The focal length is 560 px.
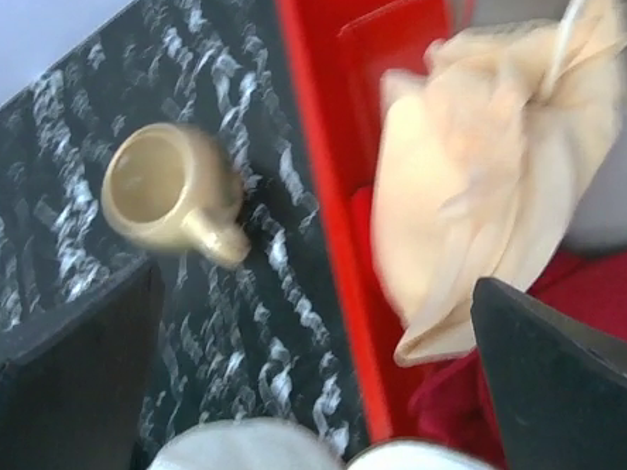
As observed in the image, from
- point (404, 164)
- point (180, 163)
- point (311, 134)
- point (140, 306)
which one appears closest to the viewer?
point (140, 306)

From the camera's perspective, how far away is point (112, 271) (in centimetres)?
54.6

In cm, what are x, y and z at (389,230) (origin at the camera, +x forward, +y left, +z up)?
(34.7, -4.7, 0.3)

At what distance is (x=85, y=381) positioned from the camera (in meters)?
0.103

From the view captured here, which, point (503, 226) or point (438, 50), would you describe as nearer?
point (503, 226)

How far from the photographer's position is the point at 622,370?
0.083 metres

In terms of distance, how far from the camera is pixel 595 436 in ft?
0.275

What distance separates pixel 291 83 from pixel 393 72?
97mm

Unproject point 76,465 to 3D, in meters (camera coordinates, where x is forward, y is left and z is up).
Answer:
(0.100, 0.043, -0.041)

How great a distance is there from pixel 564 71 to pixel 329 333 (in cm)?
25.5

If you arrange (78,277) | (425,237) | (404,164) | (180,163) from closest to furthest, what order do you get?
(425,237)
(404,164)
(180,163)
(78,277)

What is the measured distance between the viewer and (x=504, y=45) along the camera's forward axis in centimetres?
29.5

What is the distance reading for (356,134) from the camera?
1.416 ft

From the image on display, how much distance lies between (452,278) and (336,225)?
0.313ft

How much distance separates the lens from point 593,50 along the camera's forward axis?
0.875 feet

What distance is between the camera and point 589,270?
0.881 feet

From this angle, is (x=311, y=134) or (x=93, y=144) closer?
(x=311, y=134)

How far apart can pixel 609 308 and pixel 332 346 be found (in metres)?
0.221

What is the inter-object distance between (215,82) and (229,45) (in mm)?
39

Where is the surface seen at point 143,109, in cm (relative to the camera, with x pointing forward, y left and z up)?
(56.8, 17.6, 13.0)

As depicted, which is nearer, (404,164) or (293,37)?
(404,164)

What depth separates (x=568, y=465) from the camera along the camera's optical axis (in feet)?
0.305

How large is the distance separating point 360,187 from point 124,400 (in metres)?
0.289
